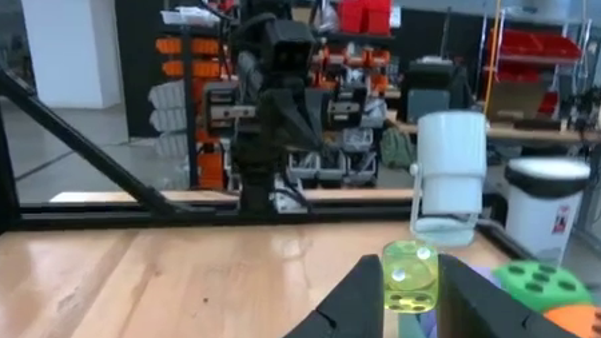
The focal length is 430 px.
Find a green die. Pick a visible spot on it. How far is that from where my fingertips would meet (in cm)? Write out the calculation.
Where the fingertips would meet: pixel (408, 275), depth ≈ 10.9 cm
Green die: pixel (538, 283), depth ≈ 39.0 cm
Ahead = object depth − fingertip depth = 39.0 − 10.9 = 28.1 cm
Right of the fingertips ≈ 14.6 cm
Down from the fingertips ≈ 5.6 cm
Straight-line distance = √(ahead² + right² + down²) = √(28.1² + 14.6² + 5.6²) = 32.2 cm
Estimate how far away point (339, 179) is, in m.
2.296
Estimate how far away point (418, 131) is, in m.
0.661
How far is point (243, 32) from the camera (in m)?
0.484
